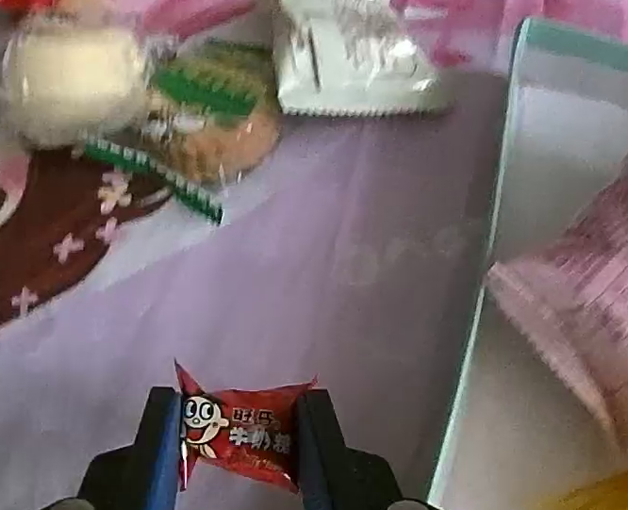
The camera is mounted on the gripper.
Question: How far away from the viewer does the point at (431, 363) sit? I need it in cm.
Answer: about 16.4 cm

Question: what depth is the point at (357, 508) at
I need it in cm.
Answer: about 8.0 cm

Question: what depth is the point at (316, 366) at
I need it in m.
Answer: about 0.167 m

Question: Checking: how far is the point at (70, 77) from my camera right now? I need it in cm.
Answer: about 17.4 cm

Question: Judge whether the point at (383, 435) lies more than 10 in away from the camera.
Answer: no

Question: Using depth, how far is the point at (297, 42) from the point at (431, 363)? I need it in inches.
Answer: about 4.7 in

